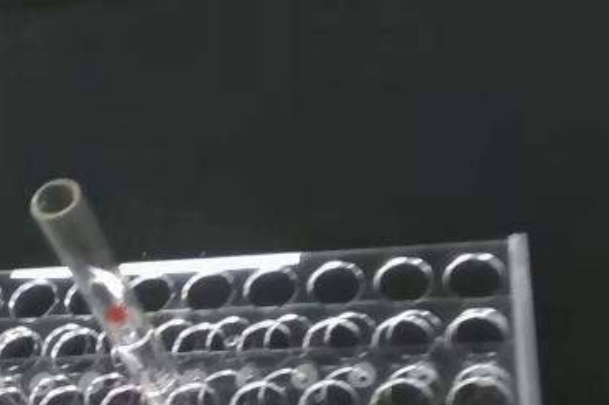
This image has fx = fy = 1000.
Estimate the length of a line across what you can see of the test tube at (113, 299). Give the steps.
True span: about 1.5 cm
Opposite edges: (93, 311), (132, 290)
Span in pixels = sqrt((132 - 93)^2 + (311 - 290)^2) = 44 px
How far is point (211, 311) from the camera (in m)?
0.365
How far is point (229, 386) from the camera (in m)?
0.366
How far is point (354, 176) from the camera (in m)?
0.476
